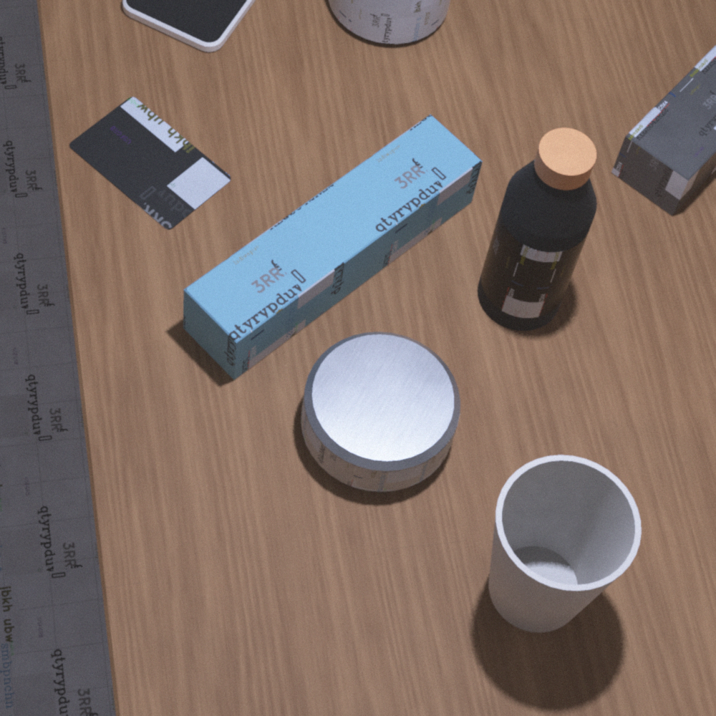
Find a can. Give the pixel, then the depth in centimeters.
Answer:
(379, 412), 90.0 centimeters

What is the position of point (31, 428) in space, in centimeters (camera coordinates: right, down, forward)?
(-34.2, 7.4, 176.0)

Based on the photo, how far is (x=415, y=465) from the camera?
0.891 meters

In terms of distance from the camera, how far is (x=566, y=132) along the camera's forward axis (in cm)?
86.9

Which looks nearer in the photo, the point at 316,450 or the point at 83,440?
the point at 316,450

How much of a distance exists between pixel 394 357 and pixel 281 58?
0.797ft

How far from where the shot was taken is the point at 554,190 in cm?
87.1

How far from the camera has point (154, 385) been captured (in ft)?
3.067

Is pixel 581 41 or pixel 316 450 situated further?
pixel 581 41

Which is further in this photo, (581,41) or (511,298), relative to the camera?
(581,41)

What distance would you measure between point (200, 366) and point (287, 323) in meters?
0.055

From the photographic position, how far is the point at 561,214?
879 mm

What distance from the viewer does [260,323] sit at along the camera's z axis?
0.910 meters

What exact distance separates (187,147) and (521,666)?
0.370 metres

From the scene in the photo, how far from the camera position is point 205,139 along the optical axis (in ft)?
3.345

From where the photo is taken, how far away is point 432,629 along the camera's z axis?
0.880 metres

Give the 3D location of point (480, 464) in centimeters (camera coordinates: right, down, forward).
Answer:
(6.8, 5.9, 93.0)

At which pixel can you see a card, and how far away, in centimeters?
(150, 162), 100.6 centimeters

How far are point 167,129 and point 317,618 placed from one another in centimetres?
32.4
